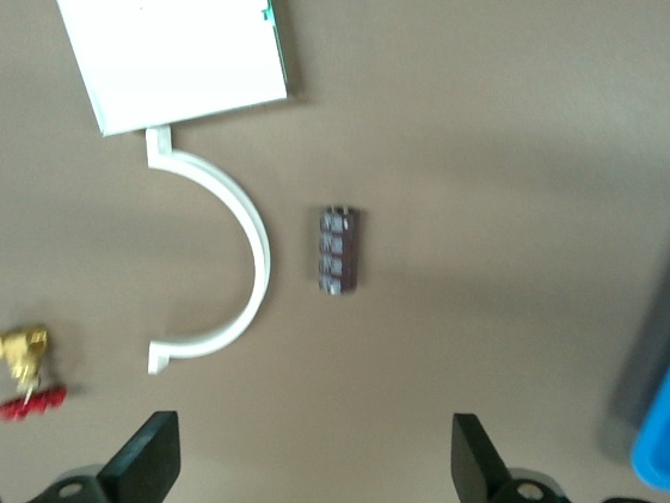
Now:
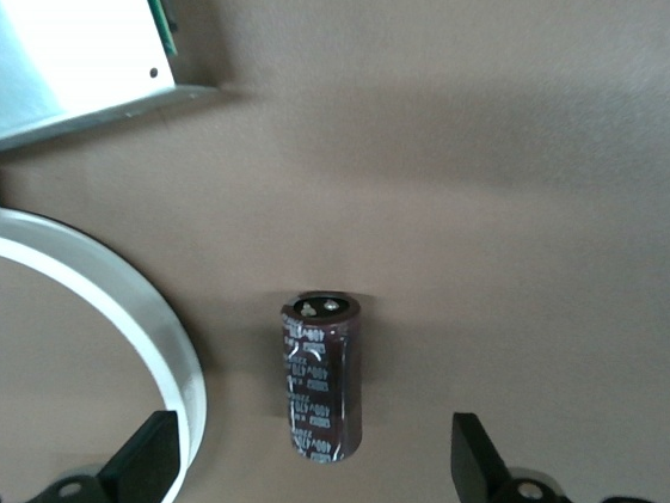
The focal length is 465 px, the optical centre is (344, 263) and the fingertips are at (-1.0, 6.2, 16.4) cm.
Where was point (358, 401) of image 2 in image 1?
[356, 265]
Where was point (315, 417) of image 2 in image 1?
[334, 269]
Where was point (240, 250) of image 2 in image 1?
[297, 179]
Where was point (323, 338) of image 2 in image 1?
[341, 225]
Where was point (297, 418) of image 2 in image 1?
[324, 269]
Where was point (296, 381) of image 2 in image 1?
[325, 247]
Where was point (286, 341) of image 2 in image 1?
[322, 225]
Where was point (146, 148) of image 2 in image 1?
[254, 124]
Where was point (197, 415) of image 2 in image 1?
[267, 271]
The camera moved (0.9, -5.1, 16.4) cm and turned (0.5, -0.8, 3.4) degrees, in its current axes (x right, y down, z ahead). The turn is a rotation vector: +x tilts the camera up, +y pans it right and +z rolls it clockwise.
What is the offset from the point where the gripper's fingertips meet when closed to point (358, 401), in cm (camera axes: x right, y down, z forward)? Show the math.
In image 1: (356, 265)
Lens distortion: small
Without the rotation = (356, 265) rotated by (-0.5, 0.8, -3.4) degrees = (363, 268)
Disparity in y = 268 - 401 = -133 px
Pixels from centre = 268 - 263 = 5 px
Depth = (focal length * move down - pixels from centre * move ahead) / disparity = (465 * (-5.1) - 5 * 16.4) / (-133) = (-2371.5 - 82) / (-133) = -2453.5 / (-133) = 18.4 cm
Right of the camera = (x - centre x) * depth / focal length = (358 - 344) * 18.4 / 465 = 0.6 cm
Down from the camera = (y - centre y) * depth / focal length = (401 - 263) * 18.4 / 465 = 5.5 cm
From the fingertips = (right, down, depth) - fingertips = (0.6, 5.5, 18.4) - (-1.0, 6.2, 16.4) = (1.6, -0.7, 2.0) cm
Between the fingers? no
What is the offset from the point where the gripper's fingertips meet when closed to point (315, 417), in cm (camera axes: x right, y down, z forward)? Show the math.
In image 1: (334, 269)
Lens distortion: small
Without the rotation = (334, 269) rotated by (-0.5, 0.8, -3.4) degrees = (341, 273)
Disparity in y = 273 - 417 = -144 px
Pixels from centre = 273 - 263 = 10 px
Depth = (focal length * move down - pixels from centre * move ahead) / disparity = (465 * (-5.1) - 10 * 16.4) / (-144) = (-2371.5 - 164) / (-144) = -2535.5 / (-144) = 17.6 cm
Right of the camera = (x - centre x) * depth / focal length = (315 - 344) * 17.6 / 465 = -1.1 cm
Down from the camera = (y - centre y) * depth / focal length = (417 - 263) * 17.6 / 465 = 5.8 cm
From the fingertips = (right, down, depth) - fingertips = (-1.1, 5.8, 17.6) - (-1.0, 6.2, 16.4) = (-0.1, -0.4, 1.2) cm
Between the fingers? maybe
